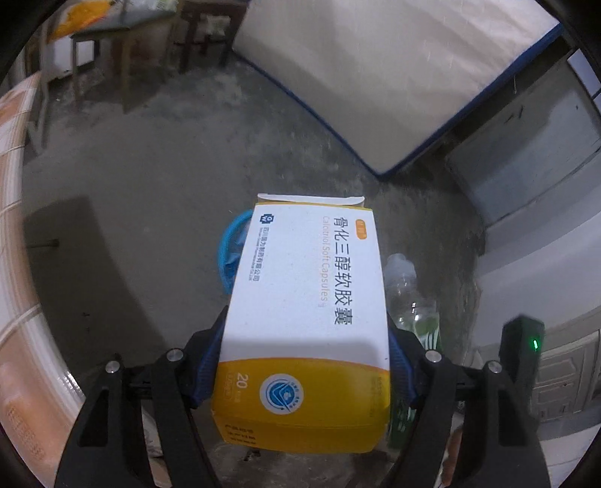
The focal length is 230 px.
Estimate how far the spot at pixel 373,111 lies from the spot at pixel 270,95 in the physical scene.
52.8 centimeters
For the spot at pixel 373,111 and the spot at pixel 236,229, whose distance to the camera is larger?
The spot at pixel 373,111
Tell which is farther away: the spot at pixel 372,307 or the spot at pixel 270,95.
The spot at pixel 270,95
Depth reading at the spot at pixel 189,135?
67.8 centimeters
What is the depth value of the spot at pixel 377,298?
10.0 centimeters
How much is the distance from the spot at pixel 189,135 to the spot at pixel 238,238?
53.4 centimeters
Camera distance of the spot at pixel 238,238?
43.6 centimeters
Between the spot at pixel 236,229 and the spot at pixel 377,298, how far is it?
37.8 centimeters
